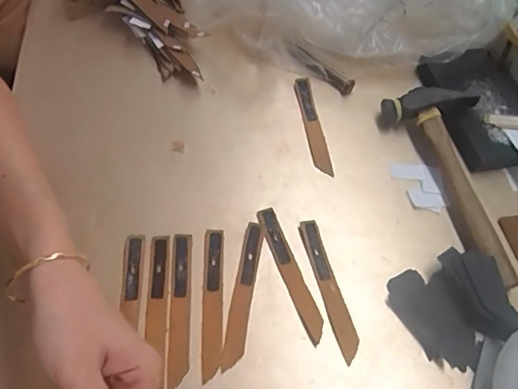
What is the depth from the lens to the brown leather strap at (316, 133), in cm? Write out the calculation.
Edge pixels: (300, 78), (325, 173)
Physical size across the line of sight ≈ 10.4 cm
Apparent size = sqrt((325 - 300)^2 + (173 - 78)^2) = 98 px
Focal length ≈ 460 px
Distance = focal length * physical size / apparent size = 460 * 10.4 / 98 = 48.8 cm
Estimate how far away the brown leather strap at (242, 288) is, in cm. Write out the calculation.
Edge pixels: (254, 223), (230, 368)
Physical size across the line of sight ≈ 12.2 cm
Apparent size = sqrt((254 - 230)^2 + (368 - 223)^2) = 147 px
Distance = focal length * physical size / apparent size = 460 * 12.2 / 147 = 38.2 cm
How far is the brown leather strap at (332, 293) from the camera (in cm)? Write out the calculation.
Edge pixels: (303, 221), (354, 357)
Physical size across the line of sight ≈ 12.5 cm
Apparent size = sqrt((354 - 303)^2 + (357 - 221)^2) = 145 px
Distance = focal length * physical size / apparent size = 460 * 12.5 / 145 = 39.7 cm
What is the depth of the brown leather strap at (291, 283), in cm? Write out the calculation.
Edge pixels: (261, 210), (320, 340)
Physical size across the line of sight ≈ 12.3 cm
Apparent size = sqrt((320 - 261)^2 + (340 - 210)^2) = 143 px
Distance = focal length * physical size / apparent size = 460 * 12.3 / 143 = 39.6 cm
